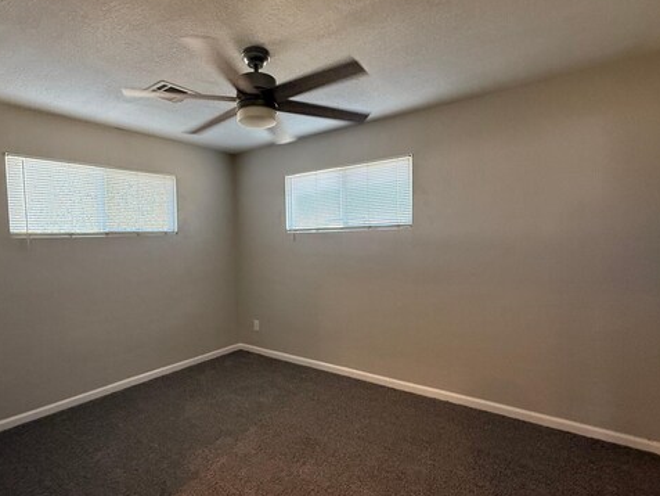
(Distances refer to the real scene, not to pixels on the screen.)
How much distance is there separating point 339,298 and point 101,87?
2549mm

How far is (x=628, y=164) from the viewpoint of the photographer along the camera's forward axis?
7.63 ft

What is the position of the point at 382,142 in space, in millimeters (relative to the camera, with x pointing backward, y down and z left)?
(-3232, -918, -439)

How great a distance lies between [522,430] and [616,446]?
496 millimetres

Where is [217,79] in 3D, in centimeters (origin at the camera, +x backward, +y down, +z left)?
(-229, -107, 73)

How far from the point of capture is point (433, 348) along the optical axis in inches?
119

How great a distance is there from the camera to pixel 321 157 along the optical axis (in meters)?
3.58

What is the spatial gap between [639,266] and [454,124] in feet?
4.95

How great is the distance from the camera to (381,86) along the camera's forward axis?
2536 mm

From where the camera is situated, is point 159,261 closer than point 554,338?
No

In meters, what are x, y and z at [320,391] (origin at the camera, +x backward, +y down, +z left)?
(-3.13, 1.26, 0.10)

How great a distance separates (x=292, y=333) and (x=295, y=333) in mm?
39

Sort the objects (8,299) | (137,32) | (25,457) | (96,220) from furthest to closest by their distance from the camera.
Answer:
(96,220)
(8,299)
(25,457)
(137,32)

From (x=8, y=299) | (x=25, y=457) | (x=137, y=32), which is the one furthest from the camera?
(x=8, y=299)

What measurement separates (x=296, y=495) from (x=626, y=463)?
1883 mm

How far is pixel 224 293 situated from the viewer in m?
4.16

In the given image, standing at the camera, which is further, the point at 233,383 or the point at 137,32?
the point at 233,383

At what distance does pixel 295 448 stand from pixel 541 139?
8.55 feet

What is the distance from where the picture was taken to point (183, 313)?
3694 millimetres

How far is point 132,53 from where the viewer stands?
1928 mm

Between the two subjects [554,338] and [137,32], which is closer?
[137,32]

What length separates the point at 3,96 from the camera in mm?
2358

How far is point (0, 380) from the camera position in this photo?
2.42 metres
